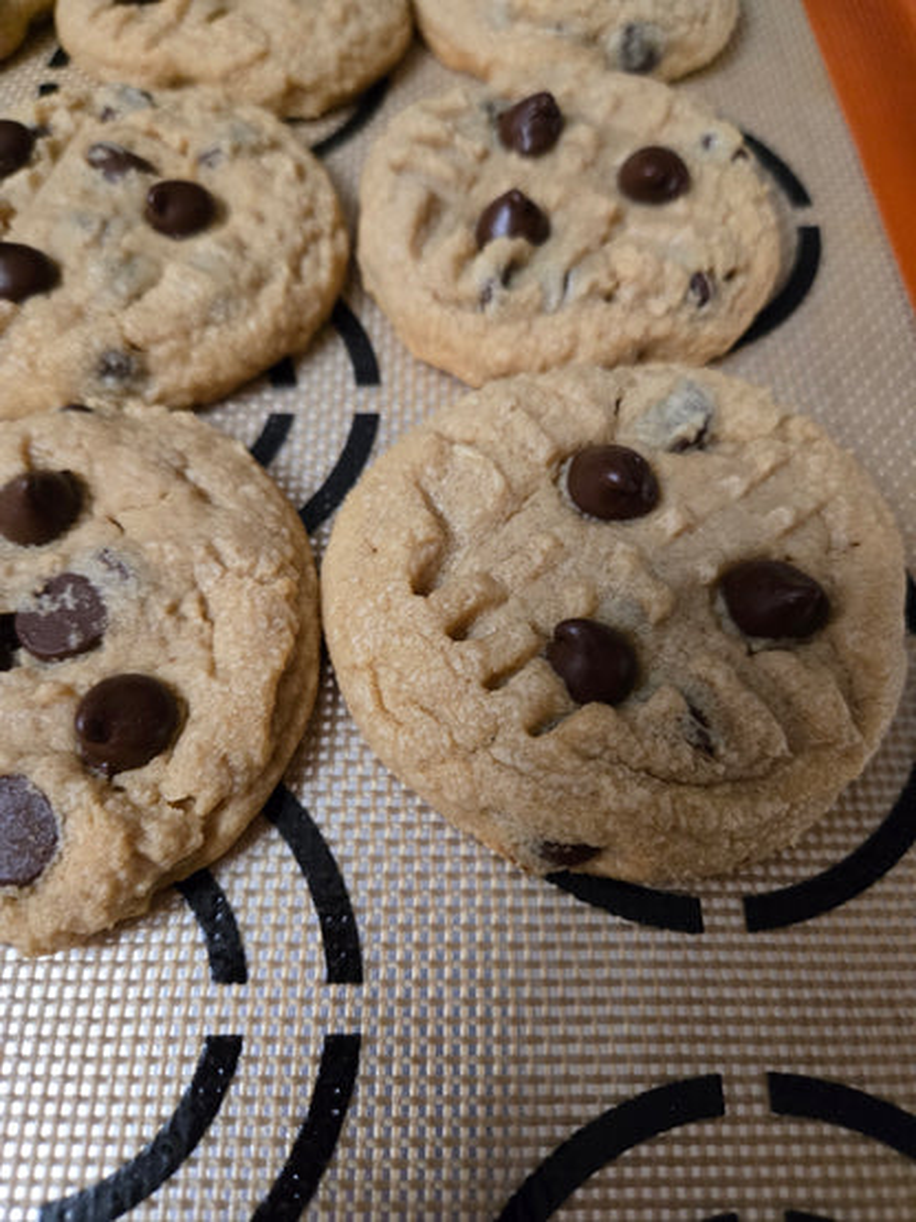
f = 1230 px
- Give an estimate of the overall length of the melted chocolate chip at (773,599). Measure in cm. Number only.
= 1.3
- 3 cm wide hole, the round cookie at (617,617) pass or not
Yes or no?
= no
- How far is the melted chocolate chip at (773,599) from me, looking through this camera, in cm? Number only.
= 14.0
